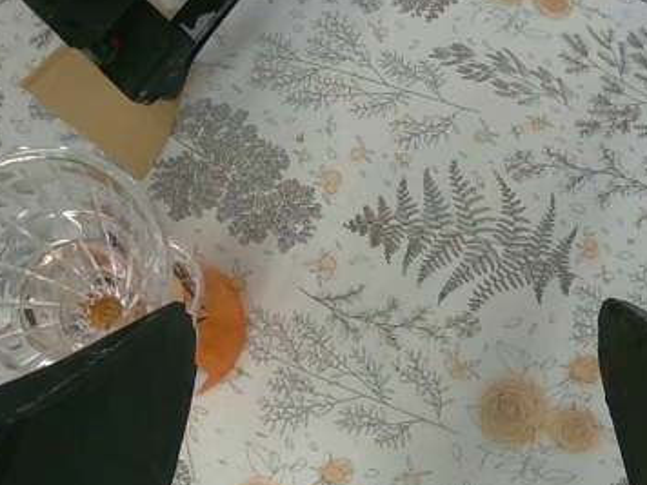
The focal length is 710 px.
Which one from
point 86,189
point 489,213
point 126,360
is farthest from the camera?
point 489,213

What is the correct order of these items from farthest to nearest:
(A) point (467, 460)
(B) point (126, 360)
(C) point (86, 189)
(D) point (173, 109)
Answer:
1. (D) point (173, 109)
2. (A) point (467, 460)
3. (C) point (86, 189)
4. (B) point (126, 360)

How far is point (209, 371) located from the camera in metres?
0.458

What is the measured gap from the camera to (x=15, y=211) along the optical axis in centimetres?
30.7

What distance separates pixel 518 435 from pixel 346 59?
286 mm

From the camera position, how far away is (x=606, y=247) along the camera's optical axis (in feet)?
1.532

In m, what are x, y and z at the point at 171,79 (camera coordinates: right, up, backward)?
(-0.098, 0.107, -0.475)

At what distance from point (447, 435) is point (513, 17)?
303 millimetres

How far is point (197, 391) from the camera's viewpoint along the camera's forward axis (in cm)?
46.5

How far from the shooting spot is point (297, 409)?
46.0cm

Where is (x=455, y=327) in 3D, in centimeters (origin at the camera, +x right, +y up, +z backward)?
(8.7, -5.6, -46.3)

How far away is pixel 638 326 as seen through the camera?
0.399ft

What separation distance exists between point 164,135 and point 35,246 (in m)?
0.205

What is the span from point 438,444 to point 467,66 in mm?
264

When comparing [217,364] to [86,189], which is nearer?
[86,189]

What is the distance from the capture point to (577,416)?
0.443 metres

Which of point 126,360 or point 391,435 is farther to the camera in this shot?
point 391,435

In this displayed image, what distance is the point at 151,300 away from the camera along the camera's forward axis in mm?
279

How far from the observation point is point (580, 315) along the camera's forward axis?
1.502 ft

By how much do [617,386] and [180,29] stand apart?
14.07 inches

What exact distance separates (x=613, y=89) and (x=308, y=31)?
0.742 ft

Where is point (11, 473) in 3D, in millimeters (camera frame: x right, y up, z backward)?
(-35, -26, -84)

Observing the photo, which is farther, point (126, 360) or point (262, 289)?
point (262, 289)
